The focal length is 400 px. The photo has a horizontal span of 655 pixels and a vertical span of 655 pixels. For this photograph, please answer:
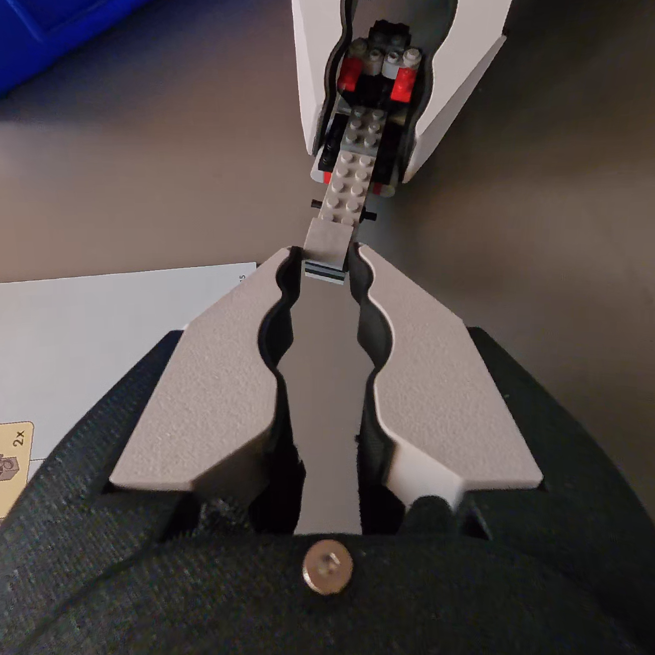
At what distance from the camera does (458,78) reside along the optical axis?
145 mm

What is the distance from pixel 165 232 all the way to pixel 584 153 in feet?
0.680

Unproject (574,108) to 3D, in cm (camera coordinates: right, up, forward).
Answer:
(12.7, 11.3, 19.9)

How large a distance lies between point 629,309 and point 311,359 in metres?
0.141

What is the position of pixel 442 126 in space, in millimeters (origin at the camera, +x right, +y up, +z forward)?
(47, 83, 159)

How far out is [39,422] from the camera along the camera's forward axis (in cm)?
16.5

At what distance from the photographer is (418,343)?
0.091 metres

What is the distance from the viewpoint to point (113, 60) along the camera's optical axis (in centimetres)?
20.5

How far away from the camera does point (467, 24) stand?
136mm

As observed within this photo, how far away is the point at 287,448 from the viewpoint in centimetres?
16.3

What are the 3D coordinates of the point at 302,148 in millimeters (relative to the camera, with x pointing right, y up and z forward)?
(-12, 90, 194)

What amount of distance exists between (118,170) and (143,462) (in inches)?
6.80

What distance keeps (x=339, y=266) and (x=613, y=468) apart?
0.101 meters

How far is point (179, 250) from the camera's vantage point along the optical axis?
182 mm

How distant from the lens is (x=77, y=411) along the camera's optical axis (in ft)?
0.544

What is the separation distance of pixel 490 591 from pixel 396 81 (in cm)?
17.5

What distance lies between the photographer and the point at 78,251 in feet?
0.596

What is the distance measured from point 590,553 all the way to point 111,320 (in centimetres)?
17.7
